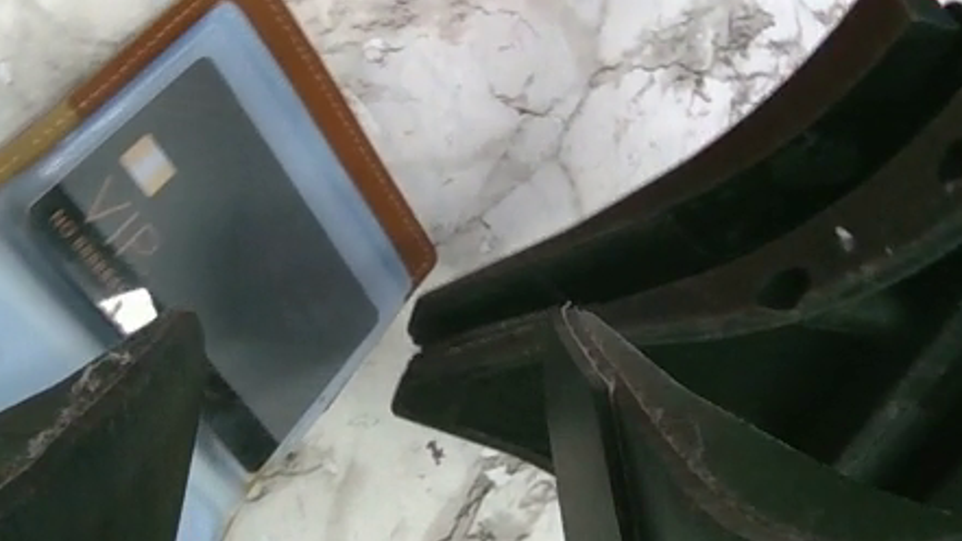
Relative to the jaws, the side-to-side position of the dark grey VIP credit card at <173, 221> is 1.8 inches to the left.
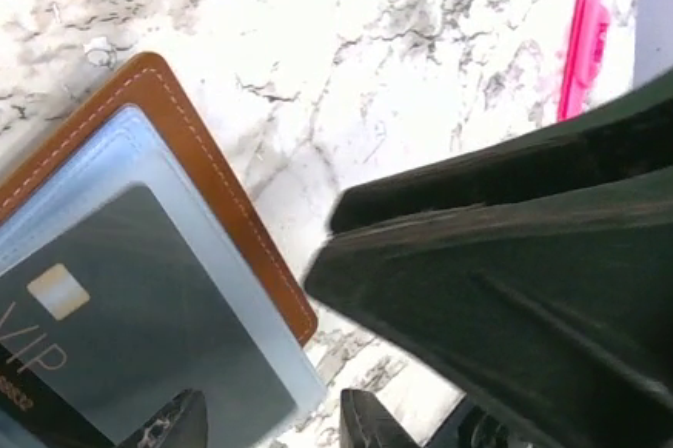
Relative to the jaws, the side-to-side position of the brown card holder at <145, 88> is 1.2 inches to the left.
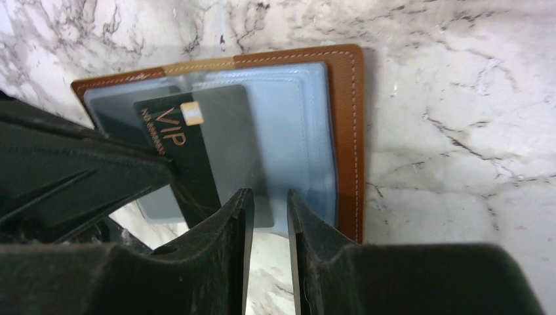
Relative to the jaws, the side-to-side position of the brown card holder at <340, 56> is 1.1 inches to the right.
